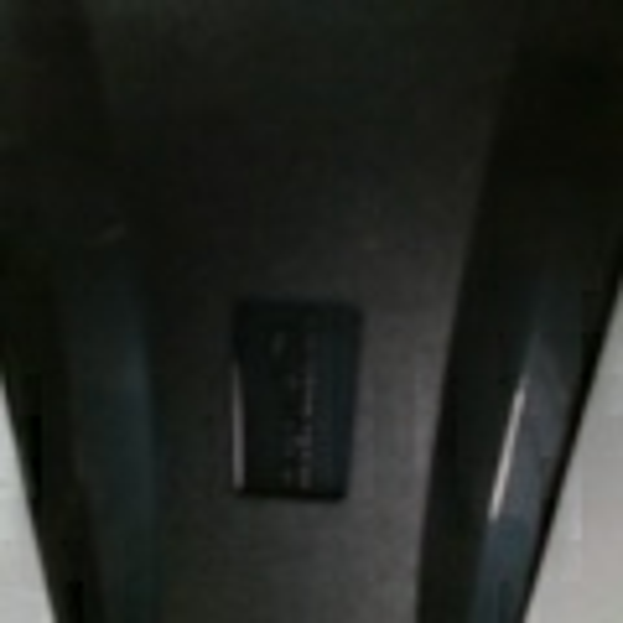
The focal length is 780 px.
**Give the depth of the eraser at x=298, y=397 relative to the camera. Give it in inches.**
2.6 inches

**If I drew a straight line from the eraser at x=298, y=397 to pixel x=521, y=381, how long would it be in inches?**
0.7 inches

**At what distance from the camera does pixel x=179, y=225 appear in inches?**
2.3 inches

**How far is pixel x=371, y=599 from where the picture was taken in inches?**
3.1 inches

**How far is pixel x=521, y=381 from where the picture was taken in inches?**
2.5 inches

